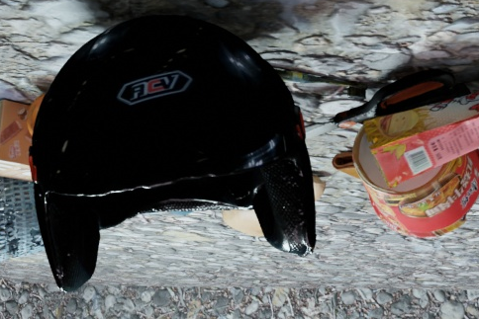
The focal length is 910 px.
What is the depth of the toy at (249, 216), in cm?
144.7
